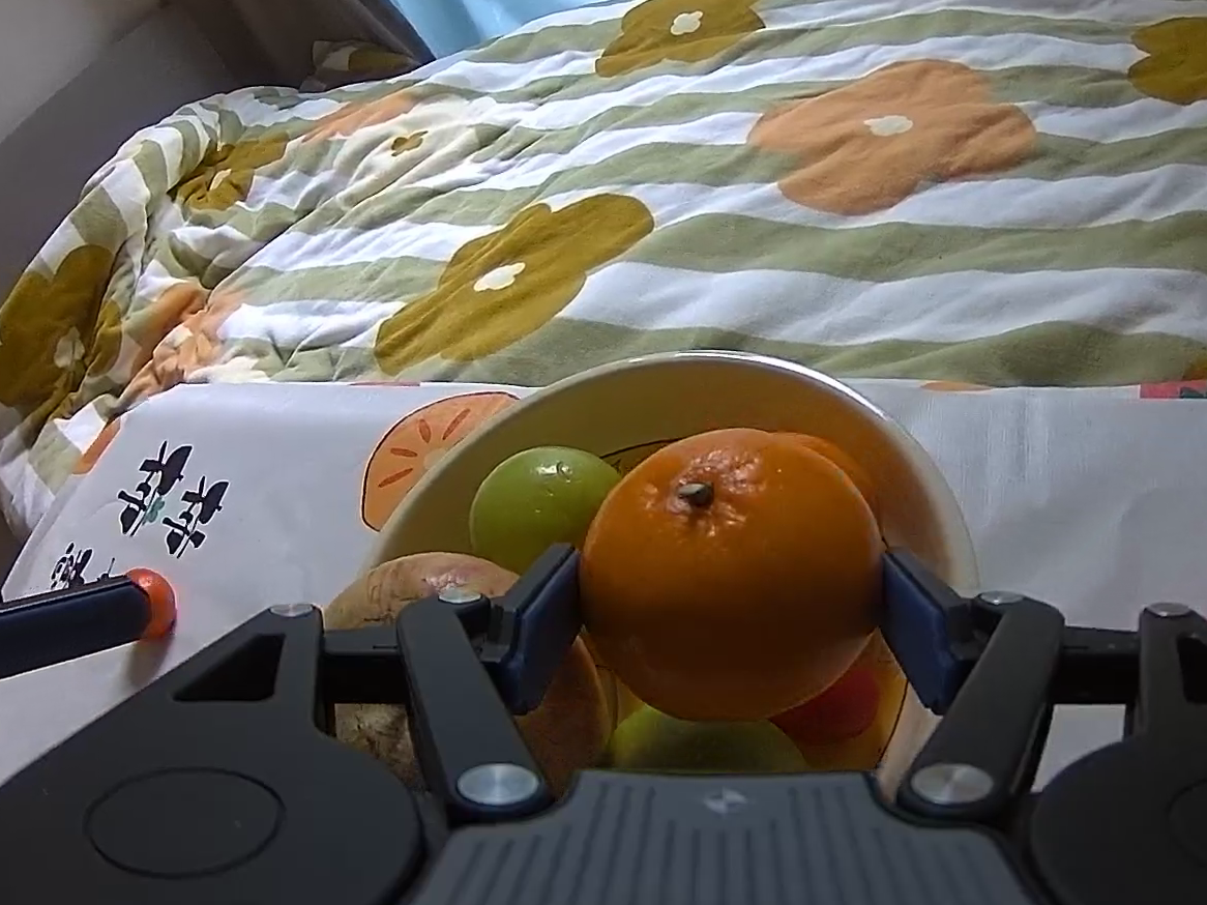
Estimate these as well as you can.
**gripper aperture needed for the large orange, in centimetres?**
5.1 centimetres

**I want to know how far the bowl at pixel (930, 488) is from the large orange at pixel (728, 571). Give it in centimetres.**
10.8 centimetres

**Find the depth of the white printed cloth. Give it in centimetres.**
22.5 centimetres

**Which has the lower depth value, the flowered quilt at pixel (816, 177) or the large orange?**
The large orange

